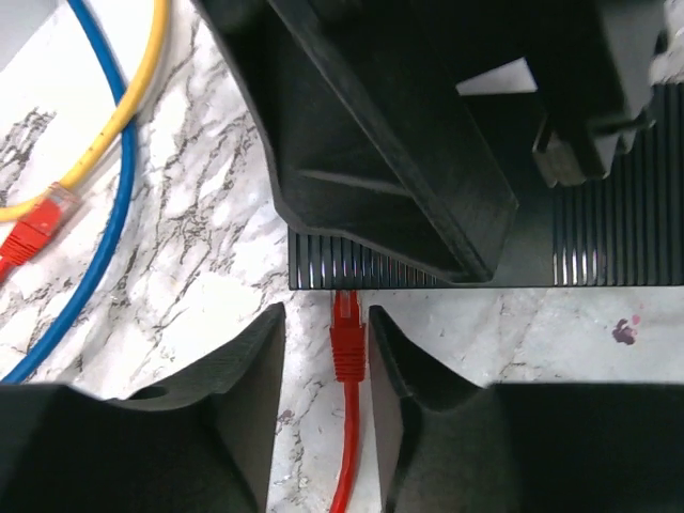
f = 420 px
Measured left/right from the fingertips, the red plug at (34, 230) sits 12.5 cm to the left.
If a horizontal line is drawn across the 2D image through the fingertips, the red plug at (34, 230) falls above it.
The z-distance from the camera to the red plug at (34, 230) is 17.5 cm.
